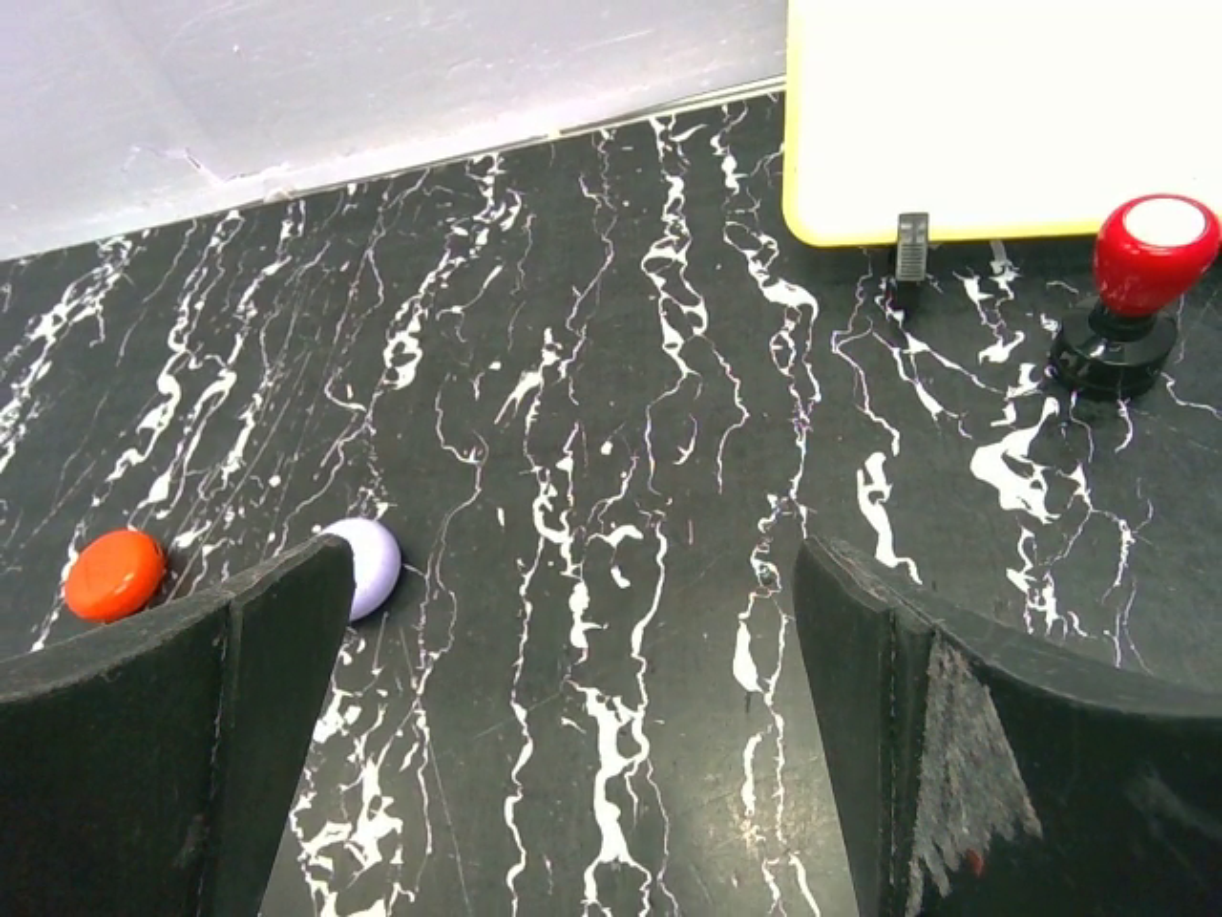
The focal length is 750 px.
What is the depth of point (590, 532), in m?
0.338
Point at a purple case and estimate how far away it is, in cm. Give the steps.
Pixel: (367, 564)
Edges: (353, 518), (381, 605)
Size in the image = √((381 - 353)² + (605 - 518)²) = 91 px
Physical size ≈ 4.4 cm
Distance from the camera = focal length · physical size / size in the image = 750 · 4.4 / 91 = 36.3 cm
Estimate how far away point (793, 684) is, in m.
0.279
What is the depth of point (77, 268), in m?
0.594
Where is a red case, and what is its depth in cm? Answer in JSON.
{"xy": [113, 574], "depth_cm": 37.6}
